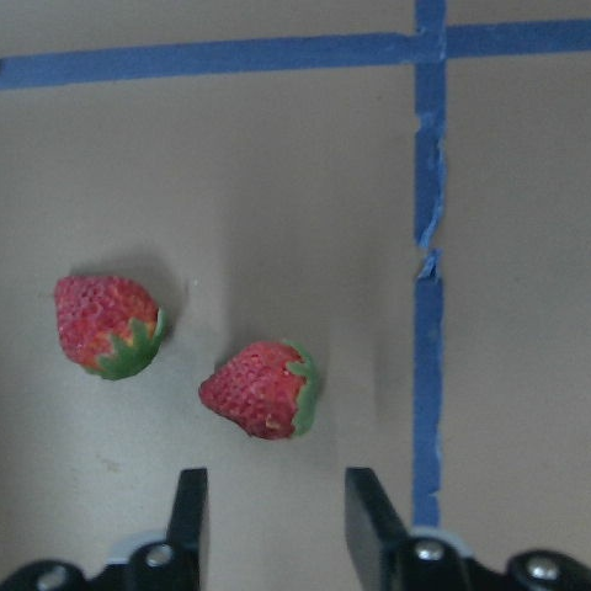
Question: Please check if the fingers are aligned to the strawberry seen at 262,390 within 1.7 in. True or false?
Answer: true

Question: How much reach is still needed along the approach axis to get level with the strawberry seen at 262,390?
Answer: 12 mm

